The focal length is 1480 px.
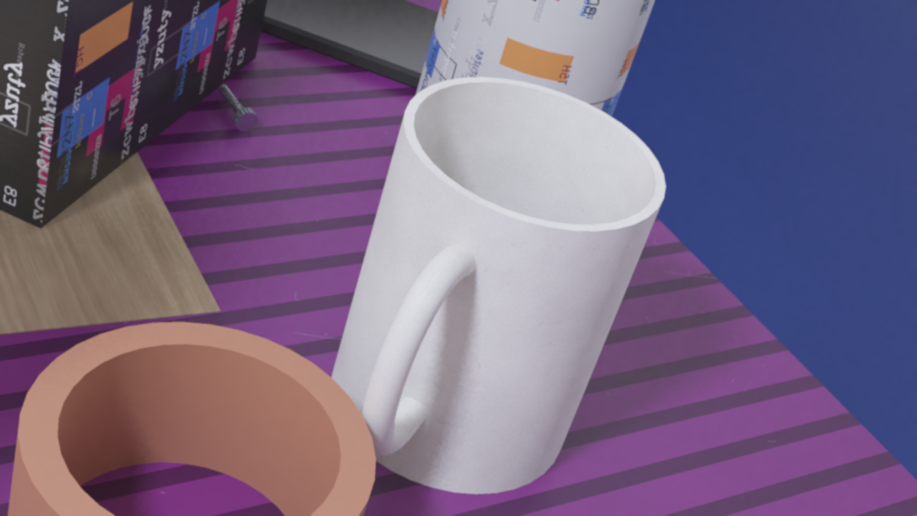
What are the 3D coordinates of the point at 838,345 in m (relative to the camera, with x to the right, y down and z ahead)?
(0.561, 0.130, 2.181)

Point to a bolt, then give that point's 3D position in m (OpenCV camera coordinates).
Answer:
[241, 114], at (-0.089, -0.059, 0.610)

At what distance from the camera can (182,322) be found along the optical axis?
1.423 ft

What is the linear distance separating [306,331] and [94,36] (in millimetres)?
125

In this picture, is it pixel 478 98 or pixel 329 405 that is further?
pixel 478 98

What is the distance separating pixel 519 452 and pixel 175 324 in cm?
11.8

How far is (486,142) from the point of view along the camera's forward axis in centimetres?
49.2

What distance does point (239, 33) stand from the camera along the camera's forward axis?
2.078ft

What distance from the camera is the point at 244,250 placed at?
551 millimetres

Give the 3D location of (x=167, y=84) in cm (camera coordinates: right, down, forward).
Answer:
(-11.5, -6.8, 58.2)

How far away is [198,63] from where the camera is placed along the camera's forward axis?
23.77 inches

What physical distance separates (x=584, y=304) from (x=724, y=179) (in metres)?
2.105

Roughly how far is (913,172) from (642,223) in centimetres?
240.7

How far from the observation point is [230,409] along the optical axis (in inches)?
17.40

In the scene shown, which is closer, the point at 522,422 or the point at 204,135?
the point at 522,422

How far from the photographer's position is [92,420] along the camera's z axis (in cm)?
42.4

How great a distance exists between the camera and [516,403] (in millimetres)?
456
